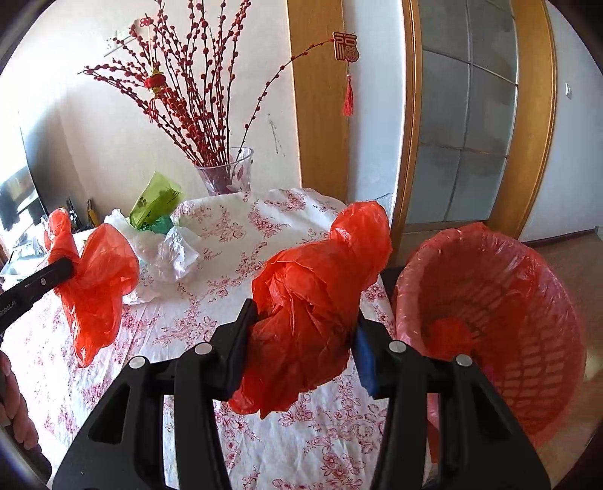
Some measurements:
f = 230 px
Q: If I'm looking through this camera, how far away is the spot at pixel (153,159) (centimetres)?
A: Around 69.4 centimetres.
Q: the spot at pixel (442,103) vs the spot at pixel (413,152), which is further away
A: The spot at pixel (442,103).
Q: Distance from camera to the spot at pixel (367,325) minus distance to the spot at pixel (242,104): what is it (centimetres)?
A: Around -51.5 centimetres.
